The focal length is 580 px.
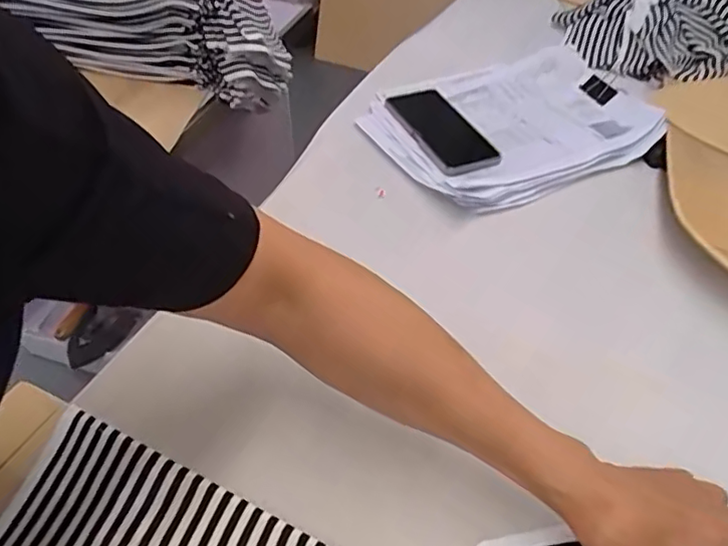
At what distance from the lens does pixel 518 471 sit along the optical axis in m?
0.359

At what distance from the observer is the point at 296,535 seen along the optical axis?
398 mm

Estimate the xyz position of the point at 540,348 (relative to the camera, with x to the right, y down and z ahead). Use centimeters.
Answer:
(19.4, 8.3, 63.2)

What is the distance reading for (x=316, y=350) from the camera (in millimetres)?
376

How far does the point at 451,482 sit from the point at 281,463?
12.7 centimetres

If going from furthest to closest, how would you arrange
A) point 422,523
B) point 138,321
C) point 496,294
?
point 138,321
point 496,294
point 422,523

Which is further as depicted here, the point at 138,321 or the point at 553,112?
the point at 138,321

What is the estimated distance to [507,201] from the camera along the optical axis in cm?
62.7

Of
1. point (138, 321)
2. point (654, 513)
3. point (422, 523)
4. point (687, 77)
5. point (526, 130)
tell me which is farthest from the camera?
point (138, 321)

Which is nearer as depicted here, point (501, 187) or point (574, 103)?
point (501, 187)

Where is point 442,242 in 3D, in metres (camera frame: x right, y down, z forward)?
(0.086, -0.033, 0.634)

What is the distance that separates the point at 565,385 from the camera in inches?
24.93

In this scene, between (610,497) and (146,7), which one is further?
(146,7)

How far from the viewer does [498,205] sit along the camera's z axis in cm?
62.3

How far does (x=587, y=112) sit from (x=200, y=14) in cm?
55.8

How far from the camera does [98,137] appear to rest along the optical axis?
0.826ft

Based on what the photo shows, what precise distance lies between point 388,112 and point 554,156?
0.212 m

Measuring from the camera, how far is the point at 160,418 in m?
0.451

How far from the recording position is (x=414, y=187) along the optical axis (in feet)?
2.146

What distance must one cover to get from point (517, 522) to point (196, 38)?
2.585ft

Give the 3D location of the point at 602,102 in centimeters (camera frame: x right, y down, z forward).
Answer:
(31.8, -22.6, 76.4)

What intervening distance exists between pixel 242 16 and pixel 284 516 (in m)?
0.739

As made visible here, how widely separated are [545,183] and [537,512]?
370 millimetres
